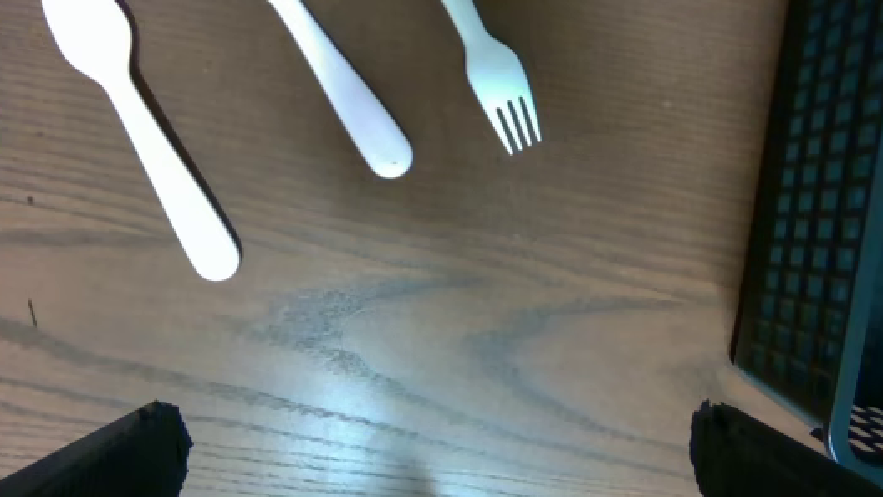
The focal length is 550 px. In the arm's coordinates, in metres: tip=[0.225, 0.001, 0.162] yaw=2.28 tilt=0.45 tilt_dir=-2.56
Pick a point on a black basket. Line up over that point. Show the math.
Black basket: at (852, 308)
Spot straight below the gripper: (410, 307)
Gap right in the picture ≈ 0.159 m
Gap up in the picture ≈ 0.009 m
Picture right, in the arm's axes = (cos(yaw), sin(yaw)) = (cos(2.28), sin(2.28)) = (-0.651, 0.759)
Picture up, in the arm's axes = (-sin(yaw), cos(yaw)) = (-0.759, -0.651)
Move = gap right × picture right + gap up × picture up = 0.159 × (-0.651, 0.759) + 0.009 × (-0.759, -0.651) = (-0.110, 0.115) m
New position = tip + move = (0.225, 0.001) + (-0.110, 0.115) = (0.115, 0.116) m
Length of the move = √((-0.110)² + 0.115²) = 0.159 m
Already lined up (within 0.02 m)? 0.159 ≥ 0.02, so no
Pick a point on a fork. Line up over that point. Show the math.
Fork: at (494, 72)
Spot straight below the gripper: (410, 307)
Gap right in the picture ≈ 0.039 m
Gap up in the picture ≈ 0.113 m
Picture right, in the arm's axes = (cos(yaw), sin(yaw)) = (cos(2.28), sin(2.28)) = (-0.651, 0.759)
Picture up, in the arm's axes = (-sin(yaw), cos(yaw)) = (-0.759, -0.651)
Move = gap right × picture right + gap up × picture up = 0.039 × (-0.651, 0.759) + 0.113 × (-0.759, -0.651) = (-0.111, -0.044) m
New position = tip + move = (0.225, 0.001) + (-0.111, -0.044) = (0.114, -0.043) m
Length of the move = √((-0.111)² + (-0.044)²) = 0.119 m
Already lined up (within 0.02 m)? 0.119 ≥ 0.02, so no
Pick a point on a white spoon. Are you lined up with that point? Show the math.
White spoon: at (86, 15)
Spot straight below the gripper: (410, 307)
Gap right in the picture ≈ -0.154 m
Gap up in the picture ≈ 0.138 m
Picture right, in the arm's axes = (cos(yaw), sin(yaw)) = (cos(2.28), sin(2.28)) = (-0.651, 0.759)
Picture up, in the arm's axes = (-sin(yaw), cos(yaw)) = (-0.759, -0.651)
Move = gap right × picture right + gap up × picture up = -0.154 × (-0.651, 0.759) + 0.138 × (-0.759, -0.651) = (-0.004, -0.207) m
New position = tip + move = (0.225, 0.001) + (-0.004, -0.207) = (0.221, -0.206) m
Length of the move = √((-0.004)² + (-0.207)²) = 0.207 m
Lined up (within 0.02 m)? 0.207 ≥ 0.02, so no
